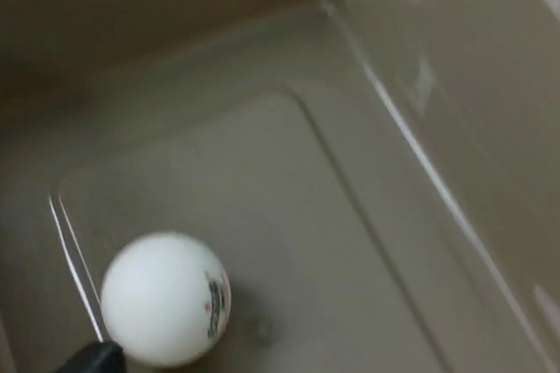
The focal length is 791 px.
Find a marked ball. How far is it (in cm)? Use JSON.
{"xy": [165, 298], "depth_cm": 23.1}
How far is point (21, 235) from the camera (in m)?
0.276
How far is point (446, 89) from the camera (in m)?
0.277
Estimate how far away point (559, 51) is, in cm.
21.8
